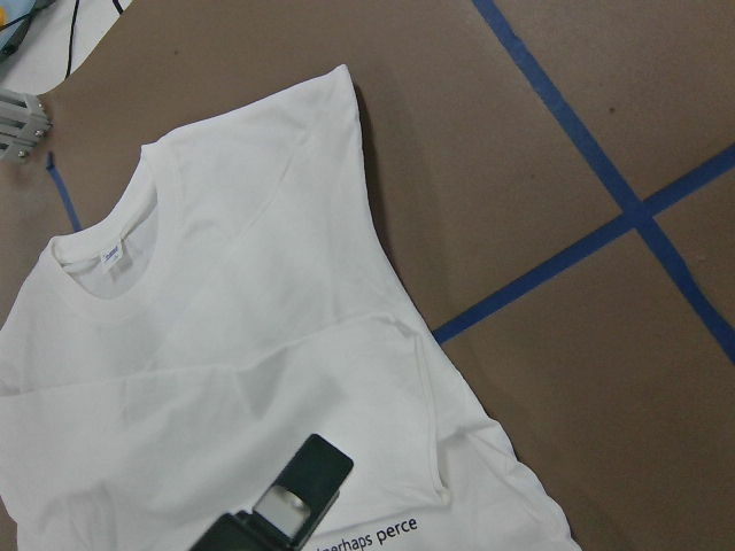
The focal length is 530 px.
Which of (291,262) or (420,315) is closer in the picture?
(420,315)

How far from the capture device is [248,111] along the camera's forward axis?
41.5 cm

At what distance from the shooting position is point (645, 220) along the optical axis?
29.0 cm

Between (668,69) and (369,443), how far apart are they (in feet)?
0.94

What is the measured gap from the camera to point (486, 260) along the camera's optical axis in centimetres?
32.9

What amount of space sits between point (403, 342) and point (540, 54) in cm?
19.4

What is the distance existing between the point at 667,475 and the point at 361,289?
0.20 m

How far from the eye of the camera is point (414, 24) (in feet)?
1.16

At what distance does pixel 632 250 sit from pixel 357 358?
0.18 m

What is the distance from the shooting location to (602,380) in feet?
0.98

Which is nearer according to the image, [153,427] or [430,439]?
[430,439]

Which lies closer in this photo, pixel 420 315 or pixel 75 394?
pixel 420 315

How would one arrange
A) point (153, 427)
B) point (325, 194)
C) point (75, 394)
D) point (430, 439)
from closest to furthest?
point (430, 439) < point (325, 194) < point (153, 427) < point (75, 394)

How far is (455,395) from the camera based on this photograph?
12.75 inches

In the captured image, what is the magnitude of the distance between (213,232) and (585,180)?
0.28m

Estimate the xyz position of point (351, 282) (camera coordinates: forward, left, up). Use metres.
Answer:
(0.360, 0.011, -0.006)

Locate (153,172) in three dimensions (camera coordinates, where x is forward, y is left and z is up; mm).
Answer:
(458, 186, 87)

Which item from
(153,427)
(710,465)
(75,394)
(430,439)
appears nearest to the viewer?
(710,465)

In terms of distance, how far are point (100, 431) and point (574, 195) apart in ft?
1.47

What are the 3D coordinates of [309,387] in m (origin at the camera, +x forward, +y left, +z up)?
(0.380, 0.042, -0.081)

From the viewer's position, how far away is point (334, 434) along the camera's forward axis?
36.9 cm

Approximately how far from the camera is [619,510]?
29.2cm

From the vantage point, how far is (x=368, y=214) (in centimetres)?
34.9
